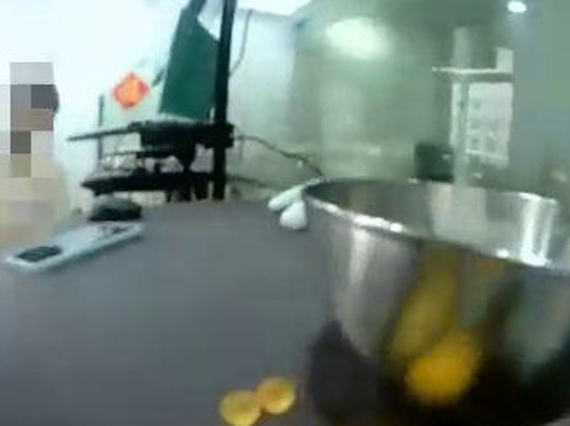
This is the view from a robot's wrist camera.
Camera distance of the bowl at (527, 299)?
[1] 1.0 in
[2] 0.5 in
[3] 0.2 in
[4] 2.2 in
[4]
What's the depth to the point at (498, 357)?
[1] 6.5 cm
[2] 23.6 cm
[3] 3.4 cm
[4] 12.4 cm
[1]
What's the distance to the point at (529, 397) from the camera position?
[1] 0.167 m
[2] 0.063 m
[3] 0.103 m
[2]
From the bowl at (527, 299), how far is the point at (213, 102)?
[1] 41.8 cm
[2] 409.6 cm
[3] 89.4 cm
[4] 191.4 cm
[3]
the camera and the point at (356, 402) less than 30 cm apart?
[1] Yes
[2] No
[1]
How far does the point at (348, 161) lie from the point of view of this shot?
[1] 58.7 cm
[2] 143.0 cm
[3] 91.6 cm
[3]
